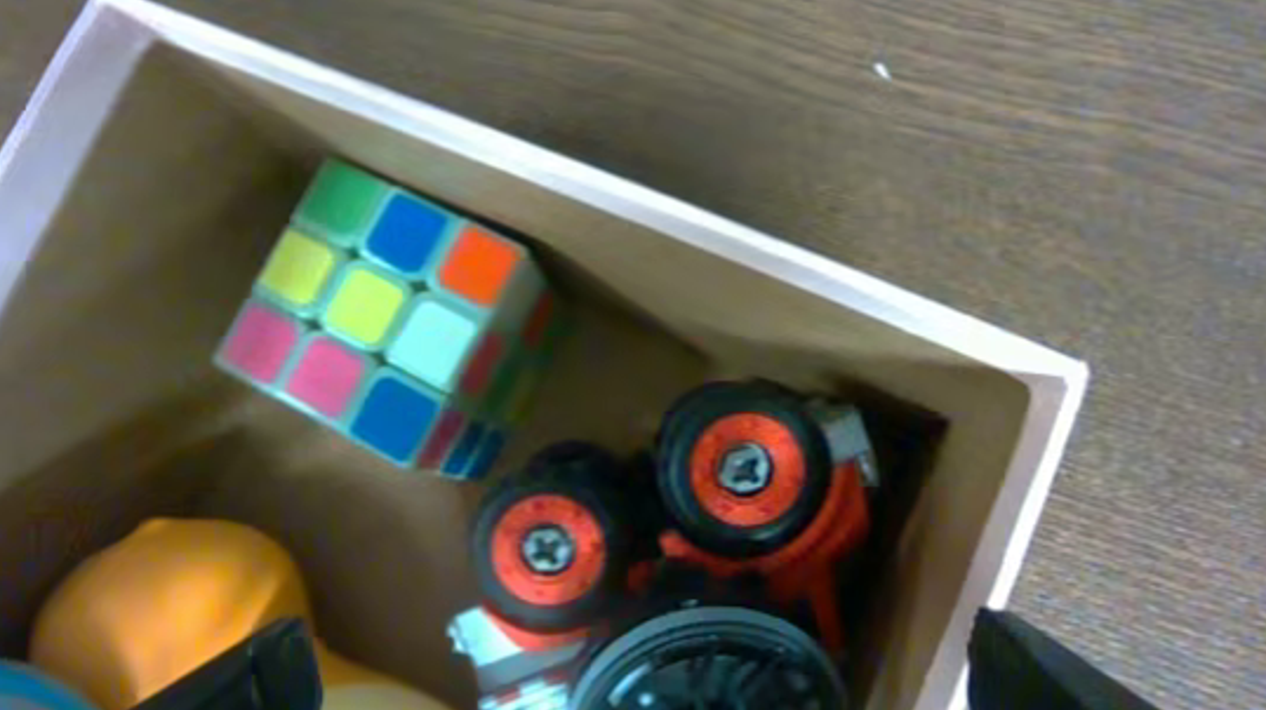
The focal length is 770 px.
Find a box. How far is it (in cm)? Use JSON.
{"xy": [67, 426], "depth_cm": 17.2}
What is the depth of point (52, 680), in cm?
14.9
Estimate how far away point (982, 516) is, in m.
0.117
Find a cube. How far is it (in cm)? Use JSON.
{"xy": [401, 323], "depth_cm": 17.3}
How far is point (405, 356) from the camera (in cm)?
17.2
